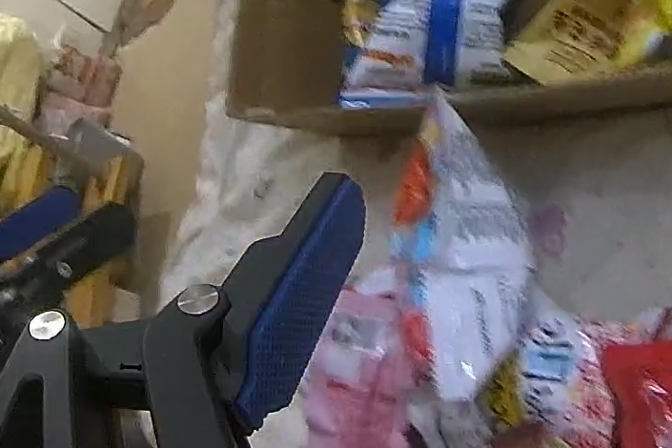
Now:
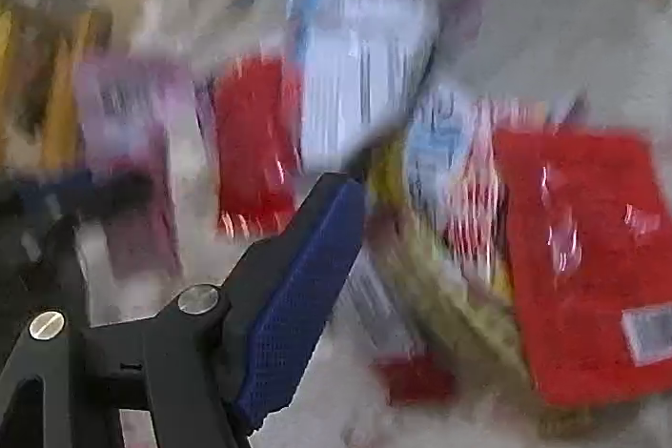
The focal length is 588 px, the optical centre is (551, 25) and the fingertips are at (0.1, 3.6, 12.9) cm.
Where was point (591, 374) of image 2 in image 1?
out of view
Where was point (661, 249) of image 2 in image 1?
out of view
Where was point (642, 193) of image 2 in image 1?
out of view
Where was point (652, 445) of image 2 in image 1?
out of view
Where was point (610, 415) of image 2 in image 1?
out of view
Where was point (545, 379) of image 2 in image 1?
out of view
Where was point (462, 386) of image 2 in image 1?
out of view
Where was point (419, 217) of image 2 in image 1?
[539, 429]
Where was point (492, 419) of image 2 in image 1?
out of view
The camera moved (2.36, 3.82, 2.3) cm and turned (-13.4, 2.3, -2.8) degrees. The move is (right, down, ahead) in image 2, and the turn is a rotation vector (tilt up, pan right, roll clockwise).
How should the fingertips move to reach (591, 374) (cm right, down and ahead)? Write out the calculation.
Same point in image 1: out of view, so can't triangulate
Estimated depth ≈ 14.1 cm
Right of the camera ≈ 1.1 cm
Down from the camera ≈ 9.6 cm
From the fingertips = (right, down, depth) - fingertips = (1.1, 9.6, 14.1) - (0.1, 3.6, 12.9) = (1.0, 6.0, 1.2) cm
If I closed now, would that point be between the fingertips? no
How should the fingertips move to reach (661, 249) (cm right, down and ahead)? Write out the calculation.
Same point in image 1: out of view, so can't triangulate
Estimated depth ≈ 18.2 cm
Right of the camera ≈ 3.6 cm
Down from the camera ≈ 7.4 cm
From the fingertips = (right, down, depth) - fingertips = (3.6, 7.4, 18.2) - (0.1, 3.6, 12.9) = (3.5, 3.8, 5.3) cm
If I closed now, would that point be between the fingertips? no
